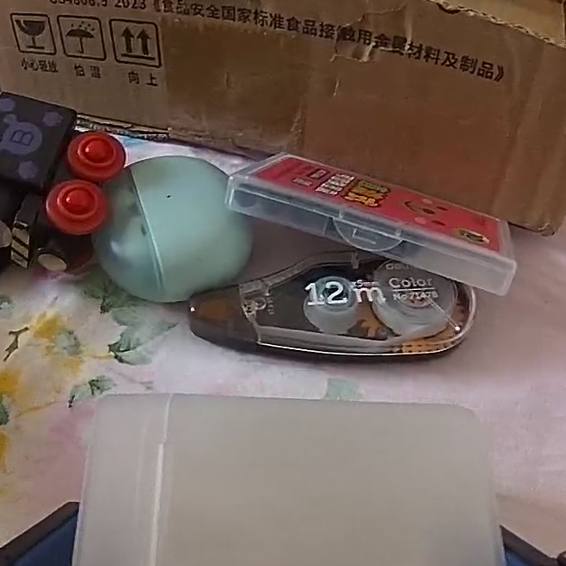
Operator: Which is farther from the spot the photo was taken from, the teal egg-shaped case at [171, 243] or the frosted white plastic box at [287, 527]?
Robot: The teal egg-shaped case.
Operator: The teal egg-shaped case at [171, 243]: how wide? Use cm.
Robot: 4.4cm.
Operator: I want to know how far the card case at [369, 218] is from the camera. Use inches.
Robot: 7.1in.
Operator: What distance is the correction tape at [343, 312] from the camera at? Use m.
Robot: 0.187m.
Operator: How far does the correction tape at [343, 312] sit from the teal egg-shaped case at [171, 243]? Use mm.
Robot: 54mm.
